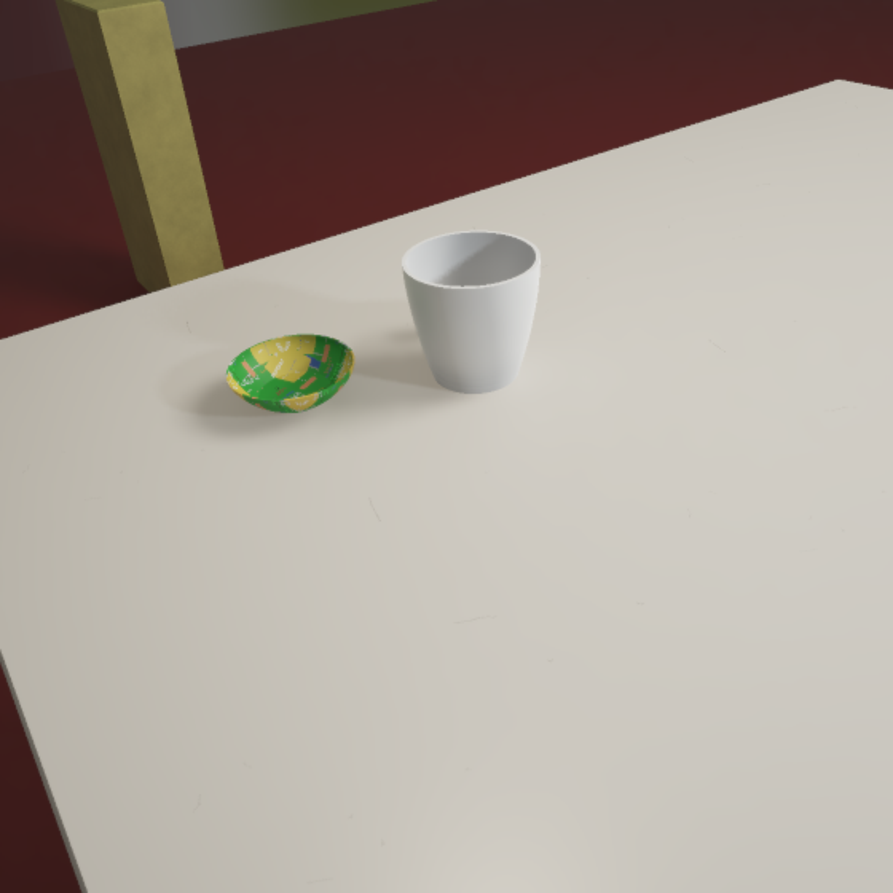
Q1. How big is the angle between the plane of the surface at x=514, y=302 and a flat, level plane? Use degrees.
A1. 85

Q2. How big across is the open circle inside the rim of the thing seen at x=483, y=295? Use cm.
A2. 8

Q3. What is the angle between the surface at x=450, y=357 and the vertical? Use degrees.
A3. 12

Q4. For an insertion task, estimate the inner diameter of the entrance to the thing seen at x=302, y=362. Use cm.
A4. 8

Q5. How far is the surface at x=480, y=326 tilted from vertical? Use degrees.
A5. 8

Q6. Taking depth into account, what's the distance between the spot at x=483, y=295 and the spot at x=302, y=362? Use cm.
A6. 15

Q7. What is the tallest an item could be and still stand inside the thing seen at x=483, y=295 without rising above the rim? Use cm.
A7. 8

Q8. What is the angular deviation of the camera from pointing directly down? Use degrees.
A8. 54

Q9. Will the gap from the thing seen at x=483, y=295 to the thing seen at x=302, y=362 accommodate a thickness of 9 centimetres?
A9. No.

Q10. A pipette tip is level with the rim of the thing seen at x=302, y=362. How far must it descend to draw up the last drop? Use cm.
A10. 2

